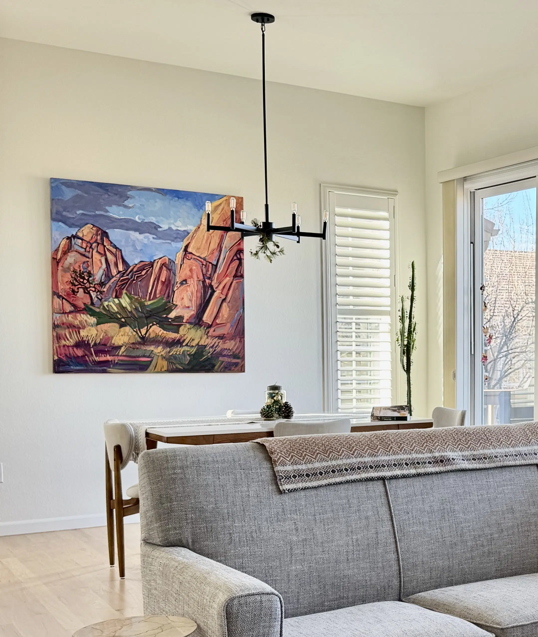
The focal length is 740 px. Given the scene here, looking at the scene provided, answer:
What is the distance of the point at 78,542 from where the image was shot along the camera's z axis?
4457mm

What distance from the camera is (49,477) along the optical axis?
4781 millimetres

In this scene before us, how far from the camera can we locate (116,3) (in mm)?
4258

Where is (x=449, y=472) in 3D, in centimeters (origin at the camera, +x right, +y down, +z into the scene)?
(60, 51, 246)

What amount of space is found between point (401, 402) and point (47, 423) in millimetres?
2816

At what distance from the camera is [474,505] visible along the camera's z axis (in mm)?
2436

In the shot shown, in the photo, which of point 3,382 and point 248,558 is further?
point 3,382

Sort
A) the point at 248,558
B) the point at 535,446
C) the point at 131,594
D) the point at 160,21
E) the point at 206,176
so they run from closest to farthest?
the point at 248,558, the point at 535,446, the point at 131,594, the point at 160,21, the point at 206,176

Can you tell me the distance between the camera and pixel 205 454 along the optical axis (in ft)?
7.10

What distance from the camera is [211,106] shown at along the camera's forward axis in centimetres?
541

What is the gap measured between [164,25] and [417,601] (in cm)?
371

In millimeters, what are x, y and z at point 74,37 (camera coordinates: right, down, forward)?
(-1245, -1795, 4754)

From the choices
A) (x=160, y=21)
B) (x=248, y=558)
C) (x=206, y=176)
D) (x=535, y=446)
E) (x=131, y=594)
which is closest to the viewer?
(x=248, y=558)

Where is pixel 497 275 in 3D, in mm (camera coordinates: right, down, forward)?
(1740, -331, 5664)

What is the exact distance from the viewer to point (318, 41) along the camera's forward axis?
4.86m

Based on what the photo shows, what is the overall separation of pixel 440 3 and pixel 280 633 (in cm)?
378

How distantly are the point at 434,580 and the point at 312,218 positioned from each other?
151 inches

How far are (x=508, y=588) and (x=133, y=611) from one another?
166 centimetres

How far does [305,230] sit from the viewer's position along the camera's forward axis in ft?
18.9

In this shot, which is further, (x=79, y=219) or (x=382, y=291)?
(x=382, y=291)

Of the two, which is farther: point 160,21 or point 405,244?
point 405,244

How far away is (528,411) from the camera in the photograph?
5.33 m

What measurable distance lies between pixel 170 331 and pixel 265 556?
10.5 feet
